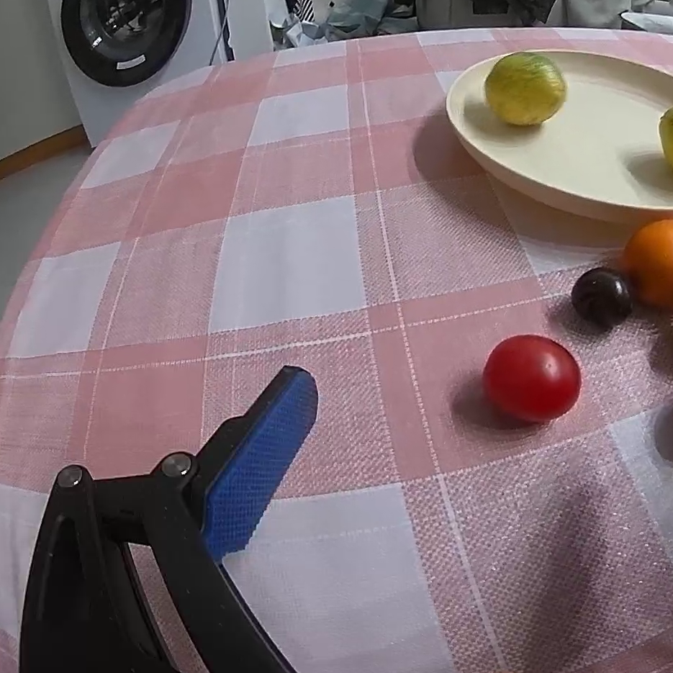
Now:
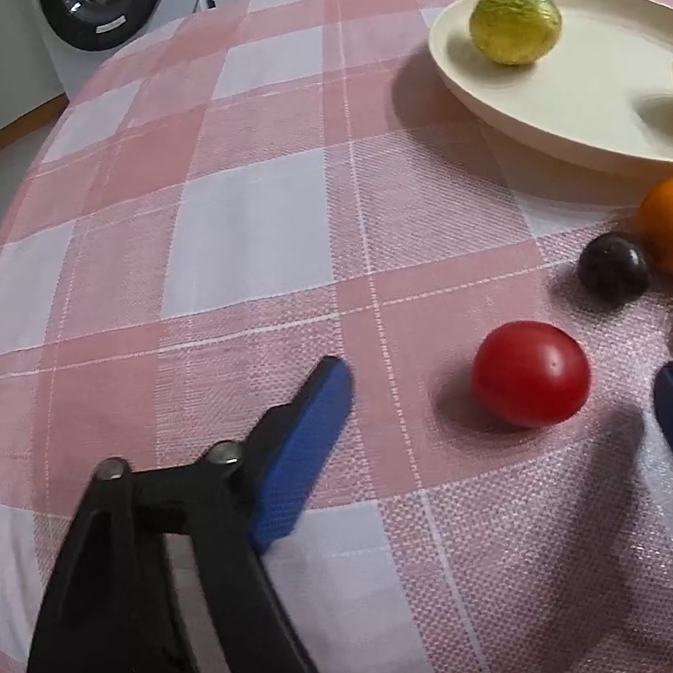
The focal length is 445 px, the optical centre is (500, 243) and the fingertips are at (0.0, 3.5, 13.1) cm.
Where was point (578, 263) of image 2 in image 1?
[572, 294]
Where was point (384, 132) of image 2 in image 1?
[406, 184]
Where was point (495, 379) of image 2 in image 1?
[502, 382]
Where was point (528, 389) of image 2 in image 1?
[529, 390]
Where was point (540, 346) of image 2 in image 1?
[539, 353]
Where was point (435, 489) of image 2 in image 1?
[450, 474]
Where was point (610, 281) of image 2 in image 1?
[599, 308]
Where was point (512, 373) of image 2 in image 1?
[516, 376]
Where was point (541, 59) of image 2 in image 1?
[547, 121]
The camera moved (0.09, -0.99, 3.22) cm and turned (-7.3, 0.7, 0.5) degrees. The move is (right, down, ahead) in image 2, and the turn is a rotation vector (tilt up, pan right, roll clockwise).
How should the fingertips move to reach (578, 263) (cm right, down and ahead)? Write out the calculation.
Match in image 1: (572, 294)
Lens distortion: small
With the camera's turn undone = (572, 294) rotated by (7.3, -0.7, -0.5) degrees = (566, 236)
Disparity in y = 236 − 263 = -27 px
Pixels from centre = 236 − 243 = -7 px
Depth = (focal length × move down − pixels from centre × move ahead) / disparity = (445 × (-0.99) − (-7) × 3.22) / (-27) = (-440.55 − (-22.54)) / (-27) = -418.01 / (-27) = 15.5 cm
Right of the camera = (x − centre x) × depth / focal length = (578 − 500) × 15.5 / 445 = 2.7 cm
Down from the camera = (y − centre y) × depth / focal length = (263 − 243) × 15.5 / 445 = 0.7 cm
From the fingertips = (right, down, depth) − fingertips = (2.7, 0.7, 15.5) − (0.0, 3.5, 13.1) = (2.7, -2.8, 2.4) cm
Between the fingers? no
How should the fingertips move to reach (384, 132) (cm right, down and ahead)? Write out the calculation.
Match in image 1: (406, 184)
Lens distortion: too large to triangulate
Depth ≈ 21.0 cm
Right of the camera ≈ -5.8 cm
Down from the camera ≈ -5.5 cm
From the fingertips = (right, down, depth) − fingertips = (-5.8, -5.5, 21.0) − (0.0, 3.5, 13.1) = (-5.8, -9.0, 7.9) cm
Between the fingers? no
